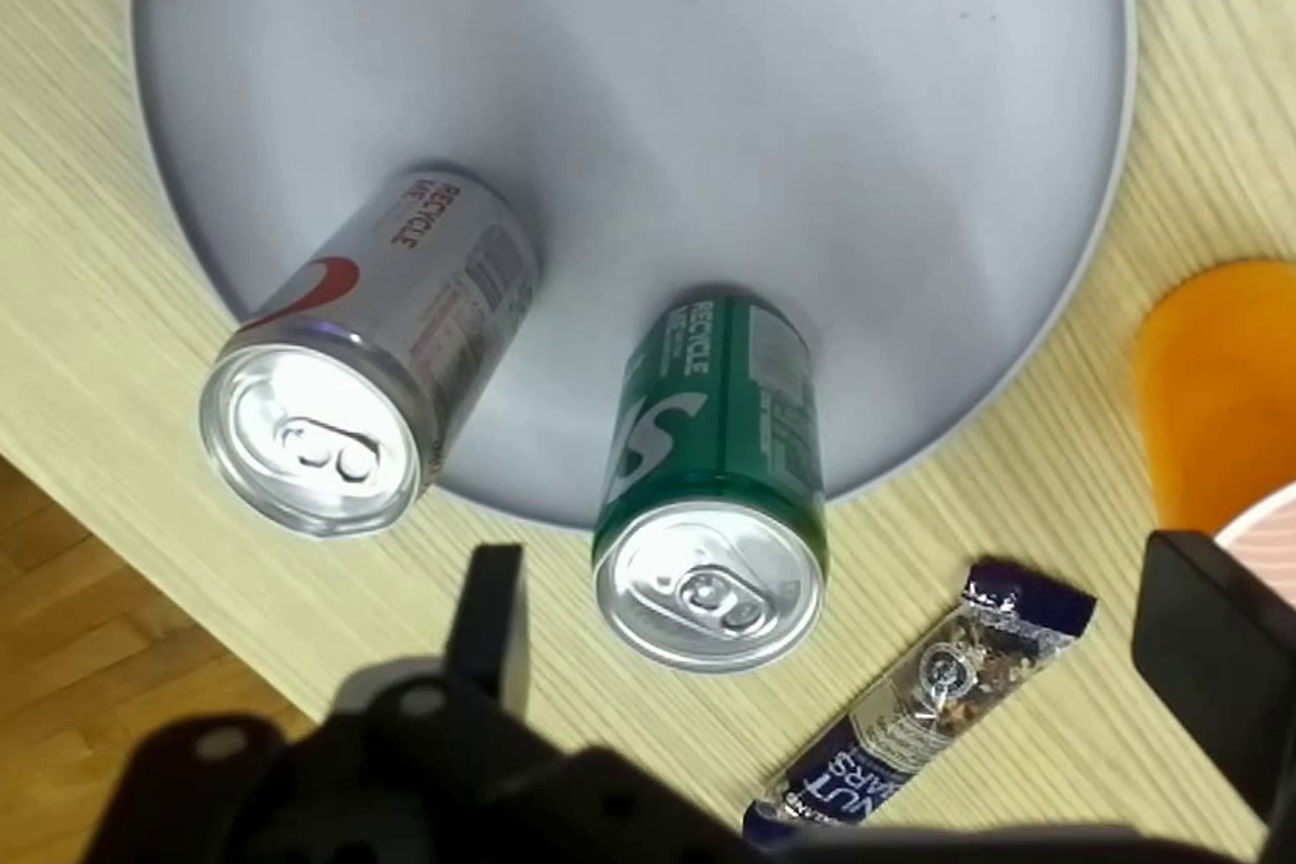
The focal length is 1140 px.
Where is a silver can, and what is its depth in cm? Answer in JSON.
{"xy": [393, 343], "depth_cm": 25.4}
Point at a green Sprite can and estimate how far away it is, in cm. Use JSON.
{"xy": [715, 467], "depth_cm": 25.9}
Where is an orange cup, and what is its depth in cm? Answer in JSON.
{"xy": [1295, 374], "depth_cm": 25.6}
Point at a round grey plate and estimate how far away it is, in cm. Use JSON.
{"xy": [829, 94], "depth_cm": 30.0}
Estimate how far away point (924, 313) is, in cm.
32.9
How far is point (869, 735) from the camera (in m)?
0.408
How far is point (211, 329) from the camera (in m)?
0.376
